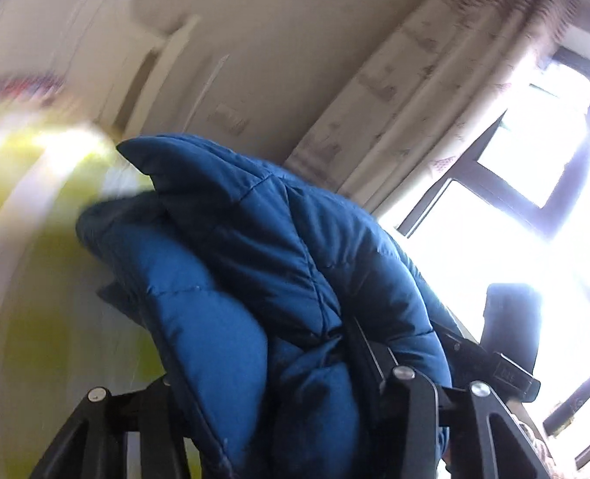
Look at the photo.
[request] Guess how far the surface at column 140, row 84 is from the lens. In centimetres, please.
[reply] Approximately 81.6 cm.
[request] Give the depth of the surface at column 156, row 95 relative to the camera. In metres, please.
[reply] Approximately 0.872 m.
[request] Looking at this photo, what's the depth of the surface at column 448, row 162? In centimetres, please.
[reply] Approximately 74.9 cm.
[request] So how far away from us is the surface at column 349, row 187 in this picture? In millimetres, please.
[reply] Approximately 969 mm.
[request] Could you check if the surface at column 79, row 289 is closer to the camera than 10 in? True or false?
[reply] True.
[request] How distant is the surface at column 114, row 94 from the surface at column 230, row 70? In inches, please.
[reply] Approximately 19.8 in.
